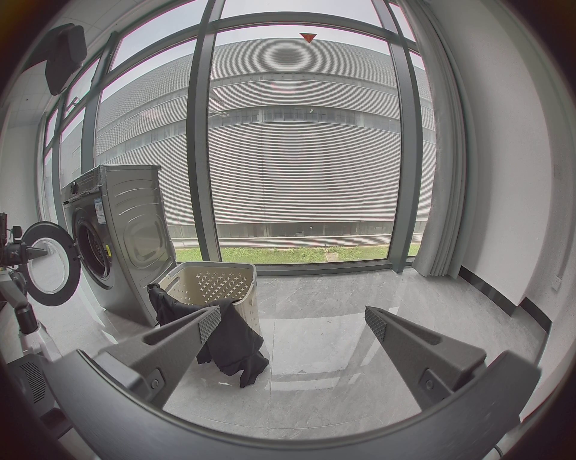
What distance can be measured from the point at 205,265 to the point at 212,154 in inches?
29.46

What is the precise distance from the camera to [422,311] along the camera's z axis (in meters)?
0.690

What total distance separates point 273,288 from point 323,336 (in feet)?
1.544

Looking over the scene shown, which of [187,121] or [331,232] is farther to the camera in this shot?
[331,232]

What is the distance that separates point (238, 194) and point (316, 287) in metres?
0.837

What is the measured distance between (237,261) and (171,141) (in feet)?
3.471

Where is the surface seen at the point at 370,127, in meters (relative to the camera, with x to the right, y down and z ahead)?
(0.579, -0.730, 0.903)

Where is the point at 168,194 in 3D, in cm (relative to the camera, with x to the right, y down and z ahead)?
(-92.6, -27.6, 100.4)

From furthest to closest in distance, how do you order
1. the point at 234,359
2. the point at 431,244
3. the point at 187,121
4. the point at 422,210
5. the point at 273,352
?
the point at 422,210 > the point at 431,244 > the point at 187,121 > the point at 273,352 > the point at 234,359

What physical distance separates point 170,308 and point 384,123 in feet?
5.207

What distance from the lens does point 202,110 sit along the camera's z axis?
77.8 centimetres

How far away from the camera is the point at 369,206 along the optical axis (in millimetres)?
1094

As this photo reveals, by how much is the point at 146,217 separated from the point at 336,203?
1.175 metres

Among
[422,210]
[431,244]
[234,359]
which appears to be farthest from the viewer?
[422,210]

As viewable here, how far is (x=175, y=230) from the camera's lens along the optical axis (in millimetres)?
1099

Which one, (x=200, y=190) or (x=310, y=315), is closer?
(x=310, y=315)

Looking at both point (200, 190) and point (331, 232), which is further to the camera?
point (331, 232)

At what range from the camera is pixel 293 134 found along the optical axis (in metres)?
0.919

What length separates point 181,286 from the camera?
23.74 inches

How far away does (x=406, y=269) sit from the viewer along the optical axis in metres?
1.133

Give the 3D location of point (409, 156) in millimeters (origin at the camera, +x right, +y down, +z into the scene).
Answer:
(873, -532, 881)

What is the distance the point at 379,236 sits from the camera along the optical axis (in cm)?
117.4

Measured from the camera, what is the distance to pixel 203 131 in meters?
0.841
